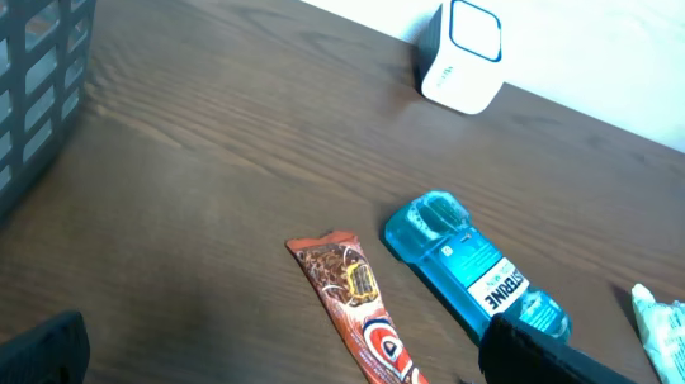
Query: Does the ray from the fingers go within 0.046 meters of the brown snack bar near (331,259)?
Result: no
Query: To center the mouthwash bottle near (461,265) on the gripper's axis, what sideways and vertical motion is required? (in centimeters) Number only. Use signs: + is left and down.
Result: [-12.5, 9.9]
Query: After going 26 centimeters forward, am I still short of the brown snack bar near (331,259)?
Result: no
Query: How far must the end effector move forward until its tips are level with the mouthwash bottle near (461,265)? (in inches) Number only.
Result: 6.4
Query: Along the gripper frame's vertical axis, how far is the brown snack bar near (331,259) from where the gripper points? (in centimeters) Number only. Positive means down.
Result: 8.4
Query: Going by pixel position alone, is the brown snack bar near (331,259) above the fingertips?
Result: yes
